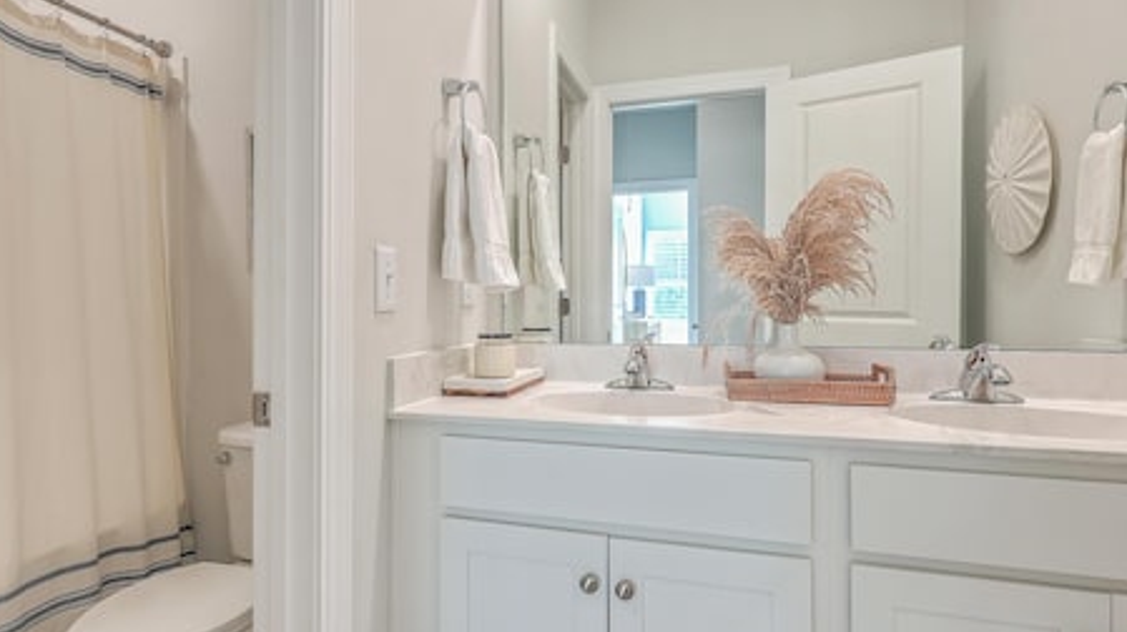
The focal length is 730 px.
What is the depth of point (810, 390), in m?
1.500
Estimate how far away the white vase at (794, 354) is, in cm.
154.4
